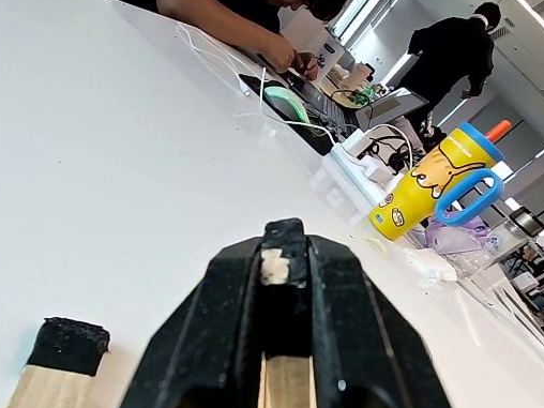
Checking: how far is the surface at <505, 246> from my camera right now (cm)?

roughly 65.3 cm

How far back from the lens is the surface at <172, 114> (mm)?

roughly 353 mm

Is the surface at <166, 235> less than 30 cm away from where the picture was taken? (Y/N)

Y

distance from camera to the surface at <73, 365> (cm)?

roughly 12.8 cm

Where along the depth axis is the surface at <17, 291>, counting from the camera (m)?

roughly 0.140 m

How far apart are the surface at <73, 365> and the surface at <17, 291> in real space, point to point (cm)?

roughly 4.2 cm

